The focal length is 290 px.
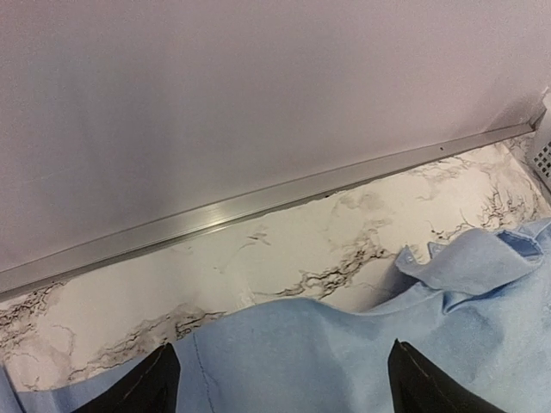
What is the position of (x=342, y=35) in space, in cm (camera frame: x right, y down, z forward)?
(3.7, -10.8, 15.3)

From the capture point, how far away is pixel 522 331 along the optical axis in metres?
0.13

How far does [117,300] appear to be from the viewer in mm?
190

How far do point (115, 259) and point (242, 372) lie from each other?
14.0 cm

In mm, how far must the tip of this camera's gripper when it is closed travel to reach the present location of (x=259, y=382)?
53

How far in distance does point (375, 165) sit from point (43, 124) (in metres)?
0.29

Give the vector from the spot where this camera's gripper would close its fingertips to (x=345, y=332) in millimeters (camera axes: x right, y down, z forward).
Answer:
(35, 14, 57)

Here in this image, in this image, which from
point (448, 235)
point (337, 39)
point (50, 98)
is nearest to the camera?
point (50, 98)

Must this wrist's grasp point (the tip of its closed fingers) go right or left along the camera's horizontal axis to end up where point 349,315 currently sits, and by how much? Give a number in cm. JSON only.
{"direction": "right", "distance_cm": 3.7}

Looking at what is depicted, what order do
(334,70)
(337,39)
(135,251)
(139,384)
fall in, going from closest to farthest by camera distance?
(139,384), (337,39), (334,70), (135,251)

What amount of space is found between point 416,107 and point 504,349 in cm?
22.4

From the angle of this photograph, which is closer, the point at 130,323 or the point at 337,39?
the point at 337,39

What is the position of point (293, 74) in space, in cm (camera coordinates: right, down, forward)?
(0.8, -8.6, 16.7)

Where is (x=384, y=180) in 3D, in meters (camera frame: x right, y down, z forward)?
(0.105, -0.033, 0.281)

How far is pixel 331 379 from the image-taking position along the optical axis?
13.4 cm

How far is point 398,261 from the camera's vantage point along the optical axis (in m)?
0.23

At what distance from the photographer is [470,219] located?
271 millimetres

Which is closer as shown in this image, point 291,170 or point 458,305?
point 458,305

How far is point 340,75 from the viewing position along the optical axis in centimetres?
18.2

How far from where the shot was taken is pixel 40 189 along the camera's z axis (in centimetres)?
14.8

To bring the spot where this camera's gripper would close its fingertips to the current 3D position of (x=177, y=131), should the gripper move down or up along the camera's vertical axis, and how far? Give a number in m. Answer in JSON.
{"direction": "up", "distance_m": 0.103}

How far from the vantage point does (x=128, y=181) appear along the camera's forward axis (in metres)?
0.18

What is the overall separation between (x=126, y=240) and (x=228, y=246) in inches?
3.38

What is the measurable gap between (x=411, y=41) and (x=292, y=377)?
233mm

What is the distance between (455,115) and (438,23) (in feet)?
0.54

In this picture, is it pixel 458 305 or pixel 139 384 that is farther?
pixel 458 305

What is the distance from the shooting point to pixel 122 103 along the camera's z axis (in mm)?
133
